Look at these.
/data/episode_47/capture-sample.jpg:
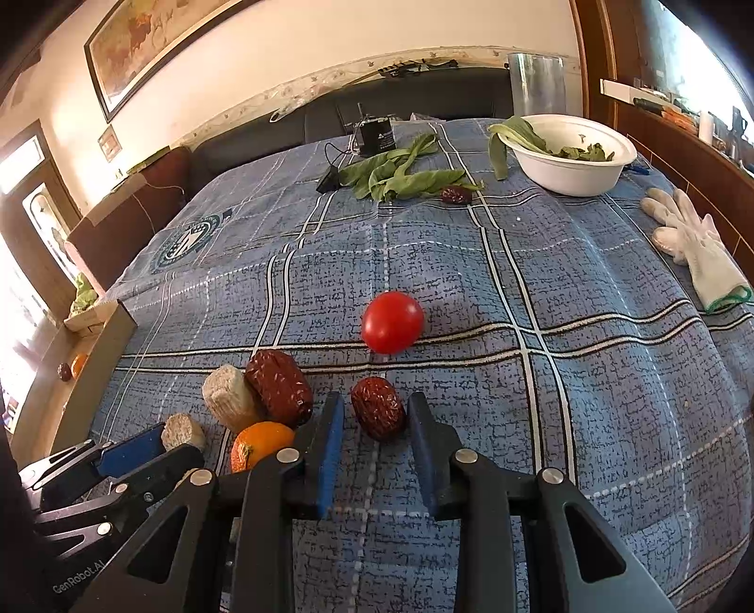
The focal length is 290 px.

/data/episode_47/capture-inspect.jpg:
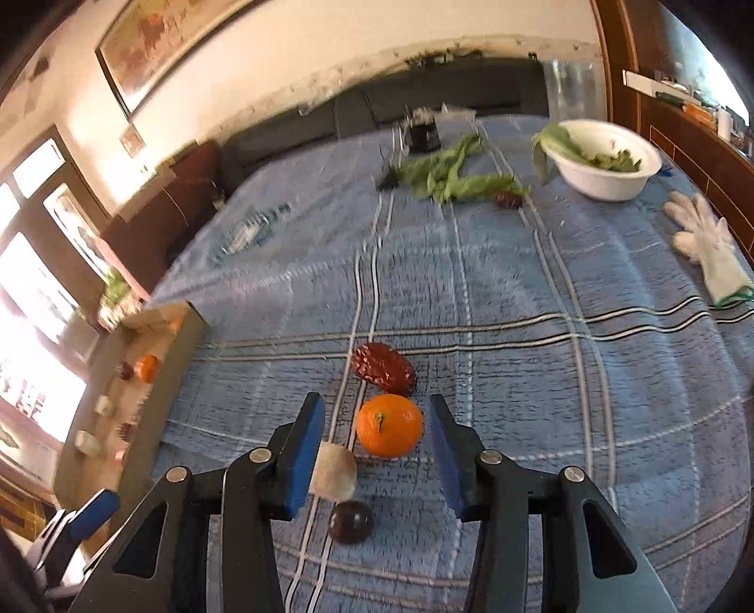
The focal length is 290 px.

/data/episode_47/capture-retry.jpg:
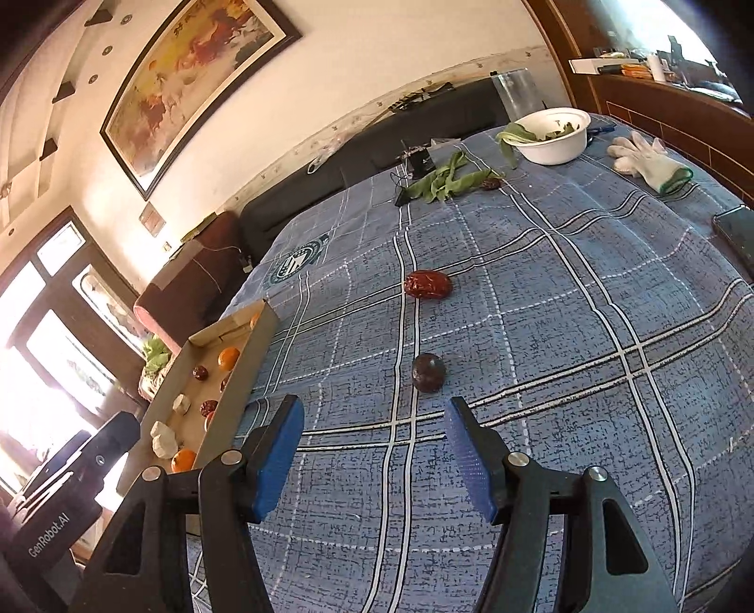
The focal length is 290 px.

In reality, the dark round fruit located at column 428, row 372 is 2.3 cm wide.
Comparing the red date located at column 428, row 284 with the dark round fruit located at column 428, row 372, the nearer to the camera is the dark round fruit.
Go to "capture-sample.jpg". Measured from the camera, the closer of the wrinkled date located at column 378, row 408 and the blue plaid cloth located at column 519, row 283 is the wrinkled date.
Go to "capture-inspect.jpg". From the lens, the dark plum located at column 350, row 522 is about 11.9 cm away.
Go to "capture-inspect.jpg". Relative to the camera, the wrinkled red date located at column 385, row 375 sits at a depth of 16.5 cm.
